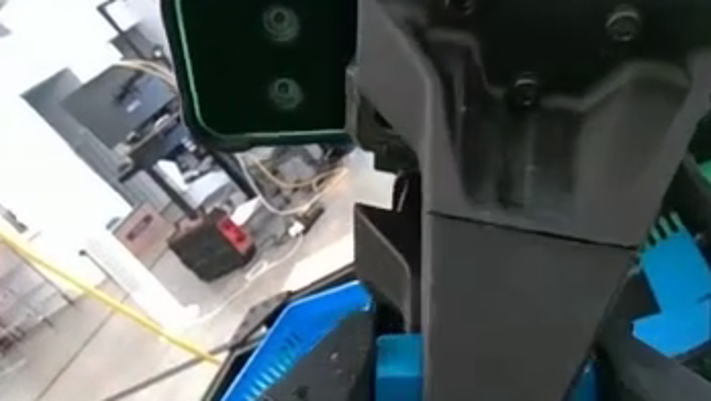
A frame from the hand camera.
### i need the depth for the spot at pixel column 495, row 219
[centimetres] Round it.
Somewhere near 9 cm.

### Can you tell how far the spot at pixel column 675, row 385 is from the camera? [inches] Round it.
Estimated at 3 in.

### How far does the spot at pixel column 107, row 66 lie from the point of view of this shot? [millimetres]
It's about 4499 mm away.

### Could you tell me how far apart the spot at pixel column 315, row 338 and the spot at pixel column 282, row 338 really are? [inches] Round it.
Around 1 in.

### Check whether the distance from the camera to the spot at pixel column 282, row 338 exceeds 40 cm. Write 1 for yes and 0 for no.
1

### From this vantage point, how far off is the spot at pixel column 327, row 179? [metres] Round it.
The depth is 4.58 m.

